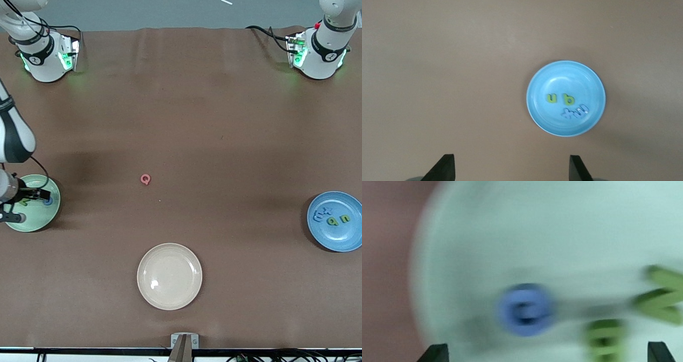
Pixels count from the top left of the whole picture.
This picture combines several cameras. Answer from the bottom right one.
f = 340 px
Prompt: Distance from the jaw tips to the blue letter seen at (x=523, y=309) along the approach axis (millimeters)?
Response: approximately 33 mm

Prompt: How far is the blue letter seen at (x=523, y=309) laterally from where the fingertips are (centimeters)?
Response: 1.6 cm left

